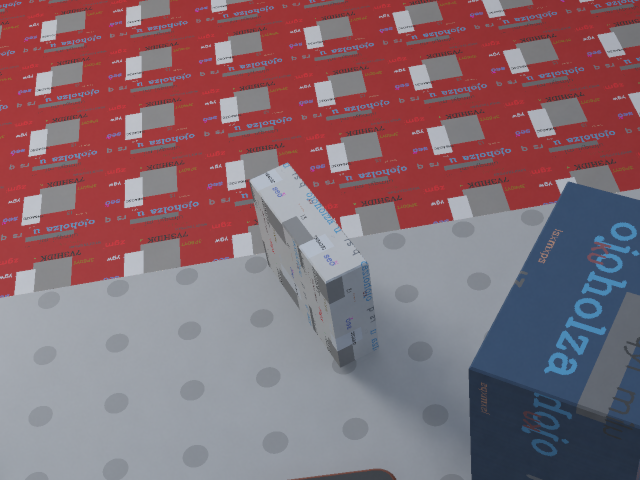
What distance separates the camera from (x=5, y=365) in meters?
0.610

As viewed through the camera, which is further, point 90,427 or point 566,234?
point 90,427

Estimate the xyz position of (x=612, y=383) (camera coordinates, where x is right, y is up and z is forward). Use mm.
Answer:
(98, -48, 355)

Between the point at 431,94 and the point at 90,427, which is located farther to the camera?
the point at 431,94

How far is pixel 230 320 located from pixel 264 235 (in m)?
0.053

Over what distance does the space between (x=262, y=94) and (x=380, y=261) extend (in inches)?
62.93

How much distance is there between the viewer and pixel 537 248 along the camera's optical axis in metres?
0.400

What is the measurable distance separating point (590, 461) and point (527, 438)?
0.023 m

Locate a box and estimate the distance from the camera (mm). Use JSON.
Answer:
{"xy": [316, 264], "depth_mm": 538}

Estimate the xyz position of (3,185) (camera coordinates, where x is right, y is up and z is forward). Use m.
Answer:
(-0.623, 0.107, 2.091)

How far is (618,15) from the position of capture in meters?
2.232

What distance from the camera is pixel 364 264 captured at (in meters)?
0.535

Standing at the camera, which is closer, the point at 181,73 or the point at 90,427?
the point at 90,427

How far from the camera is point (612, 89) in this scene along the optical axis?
2.074 metres

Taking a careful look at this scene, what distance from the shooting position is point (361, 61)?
7.308 ft

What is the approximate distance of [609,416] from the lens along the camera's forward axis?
1.139ft

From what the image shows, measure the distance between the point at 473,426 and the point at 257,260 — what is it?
274mm

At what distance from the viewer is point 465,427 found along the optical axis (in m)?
0.546
